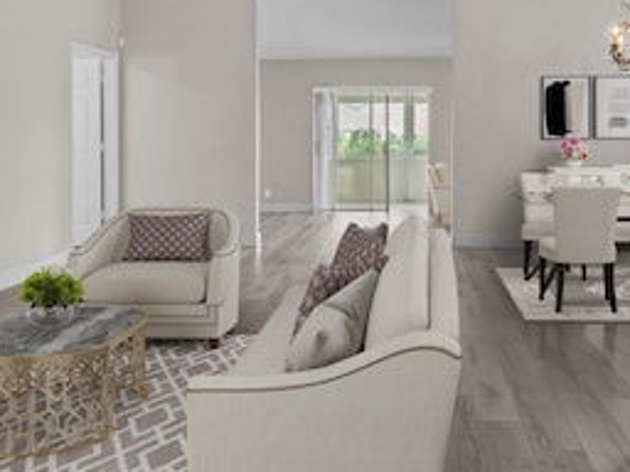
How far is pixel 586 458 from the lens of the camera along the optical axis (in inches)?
109

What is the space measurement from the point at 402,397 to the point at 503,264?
490 centimetres

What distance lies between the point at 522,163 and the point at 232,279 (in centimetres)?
419

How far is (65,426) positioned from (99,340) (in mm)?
400

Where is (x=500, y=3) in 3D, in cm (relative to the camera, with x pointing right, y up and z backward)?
(197, 246, -717)

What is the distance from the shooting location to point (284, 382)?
2.09 metres

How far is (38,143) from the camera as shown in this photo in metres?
6.17

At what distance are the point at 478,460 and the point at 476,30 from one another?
5463 mm

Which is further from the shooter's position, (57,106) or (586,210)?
(57,106)

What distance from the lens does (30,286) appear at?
320cm

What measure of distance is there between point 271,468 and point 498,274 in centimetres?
440

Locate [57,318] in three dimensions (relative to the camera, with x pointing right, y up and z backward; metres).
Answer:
(-1.09, -0.33, -3.30)

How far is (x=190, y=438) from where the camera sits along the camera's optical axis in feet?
7.04

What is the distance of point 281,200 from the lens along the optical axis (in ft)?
39.8

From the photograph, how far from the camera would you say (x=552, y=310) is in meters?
4.89

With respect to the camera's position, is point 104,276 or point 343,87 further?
point 343,87

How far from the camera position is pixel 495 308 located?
200 inches

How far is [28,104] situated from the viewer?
5967 millimetres

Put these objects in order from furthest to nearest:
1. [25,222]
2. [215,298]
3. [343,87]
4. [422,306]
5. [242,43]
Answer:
[343,87]
[242,43]
[25,222]
[215,298]
[422,306]

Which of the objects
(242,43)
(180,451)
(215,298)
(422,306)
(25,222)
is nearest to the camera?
(422,306)

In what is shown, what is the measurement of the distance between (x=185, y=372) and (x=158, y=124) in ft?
14.3

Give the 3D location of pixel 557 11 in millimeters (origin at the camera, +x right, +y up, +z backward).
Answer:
(2554, 2366, -7087)

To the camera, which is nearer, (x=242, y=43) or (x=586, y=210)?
(x=586, y=210)
